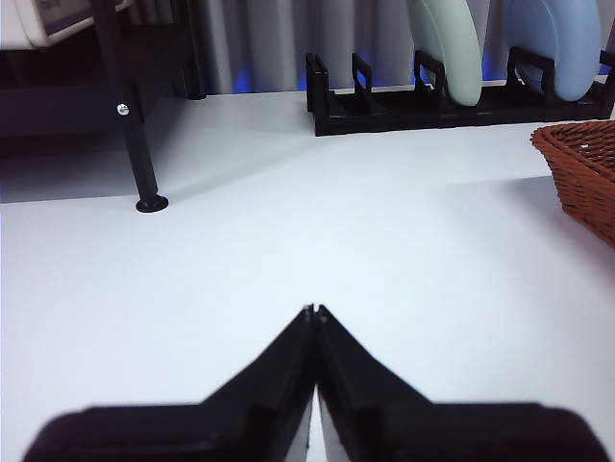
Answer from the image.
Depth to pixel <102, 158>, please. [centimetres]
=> 50.6
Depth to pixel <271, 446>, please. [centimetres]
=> 6.9
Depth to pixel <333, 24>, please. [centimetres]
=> 71.6
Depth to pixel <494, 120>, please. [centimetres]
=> 58.1
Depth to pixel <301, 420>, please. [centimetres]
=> 10.0
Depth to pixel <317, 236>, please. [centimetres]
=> 36.3
